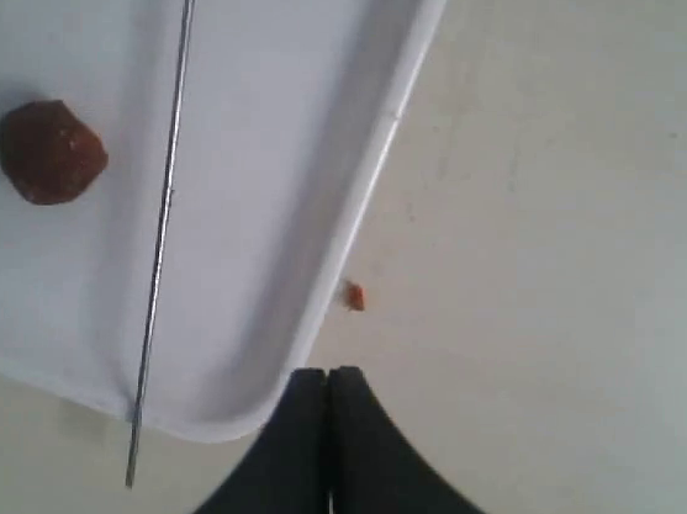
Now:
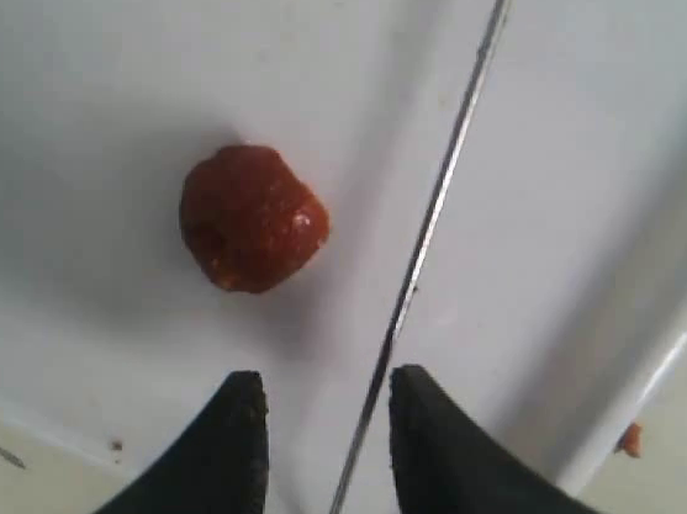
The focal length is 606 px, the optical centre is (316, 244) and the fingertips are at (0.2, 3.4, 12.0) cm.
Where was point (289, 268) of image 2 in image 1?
[80, 185]
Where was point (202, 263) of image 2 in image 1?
[16, 184]
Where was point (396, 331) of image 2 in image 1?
[165, 223]
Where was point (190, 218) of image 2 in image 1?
[2, 152]
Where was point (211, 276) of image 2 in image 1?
[22, 194]
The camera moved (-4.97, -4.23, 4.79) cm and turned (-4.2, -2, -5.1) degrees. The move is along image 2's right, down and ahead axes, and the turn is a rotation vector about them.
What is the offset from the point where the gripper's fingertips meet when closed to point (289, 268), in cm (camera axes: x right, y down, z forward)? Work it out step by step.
Same point in image 1: (80, 185)
Lens distortion: small
Corrected for the turn = (80, 185) rotated by (4.2, 2, 5.1) degrees = (110, 121)
Disparity in x = 110 − 289 = -179 px
Pixels from centre = 110 − 316 = -206 px
Depth = (focal length × move right − pixels from centre × move ahead) / disparity = (606 × (-4.97) − (-206) × 4.79) / (-179) = (-3011.82 − (-986.74)) / (-179) = -2025.08 / (-179) = 11.3 cm
Right of the camera = (x − centre x) × depth / focal length = (289 − 316) × 11.3 / 606 = -0.5 cm
Down from the camera = (y − centre y) × depth / focal length = (268 − 244) × 11.3 / 606 = 0.4 cm
Offset = (right, down, depth) − fingertips = (-0.5, 0.4, 11.3) − (0.2, 3.4, 12.0) = (-0.7, -3.0, -0.7) cm
Between the fingers? no
